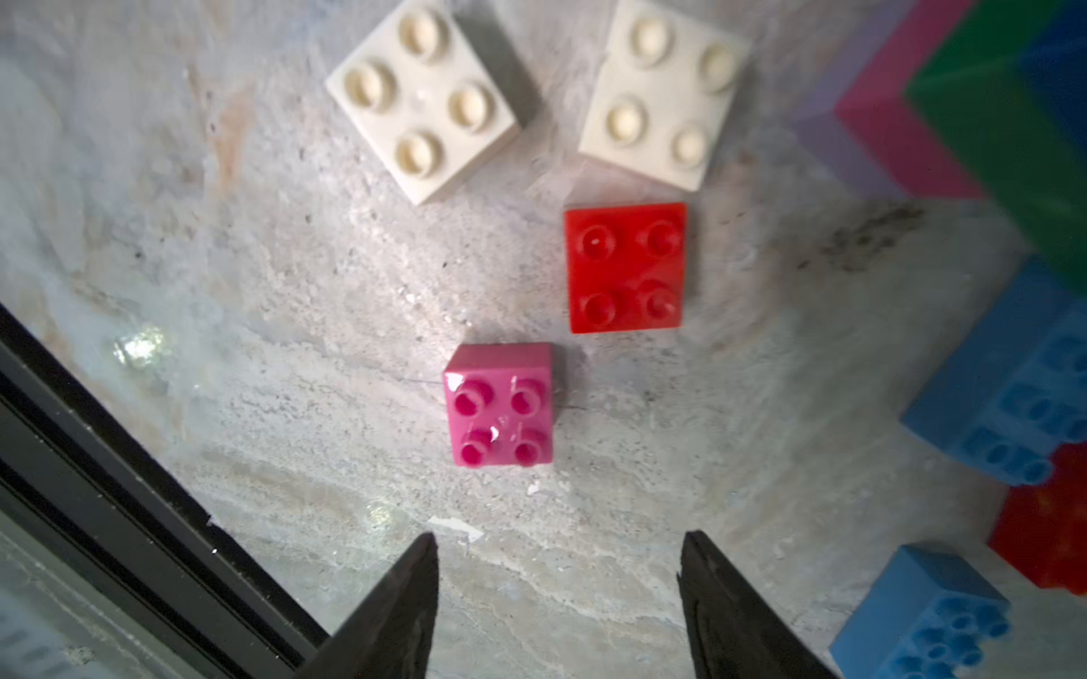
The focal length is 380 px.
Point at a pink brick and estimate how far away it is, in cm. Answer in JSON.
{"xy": [500, 405], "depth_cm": 11.4}
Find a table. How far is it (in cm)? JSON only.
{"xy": [265, 282], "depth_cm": 11.9}
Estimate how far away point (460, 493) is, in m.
0.149
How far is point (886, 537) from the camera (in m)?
0.159
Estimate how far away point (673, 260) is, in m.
0.101
